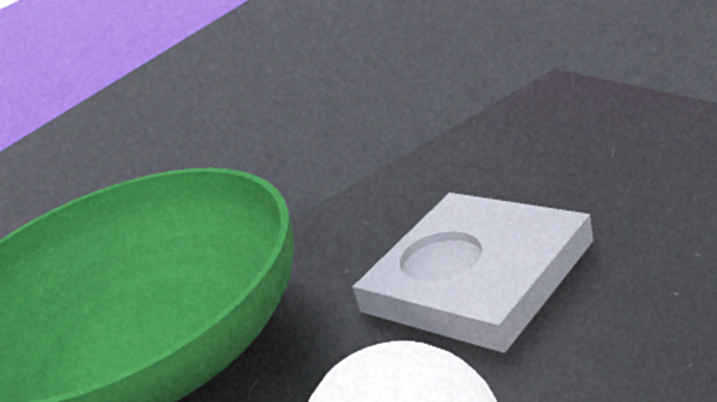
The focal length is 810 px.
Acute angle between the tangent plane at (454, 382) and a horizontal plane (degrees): 39 deg
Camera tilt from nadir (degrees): 61 deg
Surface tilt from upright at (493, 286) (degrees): 90 deg
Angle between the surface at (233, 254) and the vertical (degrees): 58 deg
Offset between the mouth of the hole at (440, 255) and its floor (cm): 0.5cm
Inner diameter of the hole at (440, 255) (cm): 3.9cm
